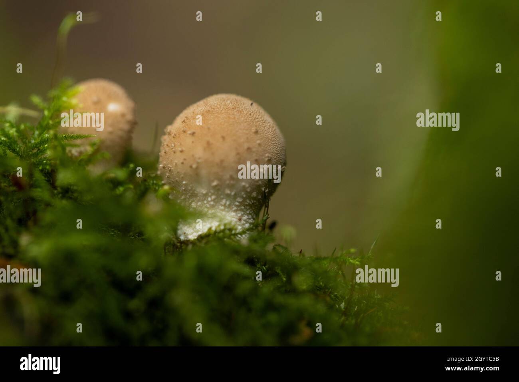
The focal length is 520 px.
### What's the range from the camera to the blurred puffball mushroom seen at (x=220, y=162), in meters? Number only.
0.11

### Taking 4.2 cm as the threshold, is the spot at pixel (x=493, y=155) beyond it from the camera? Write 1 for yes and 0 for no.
1

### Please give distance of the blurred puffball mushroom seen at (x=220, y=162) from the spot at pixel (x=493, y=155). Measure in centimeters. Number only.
6

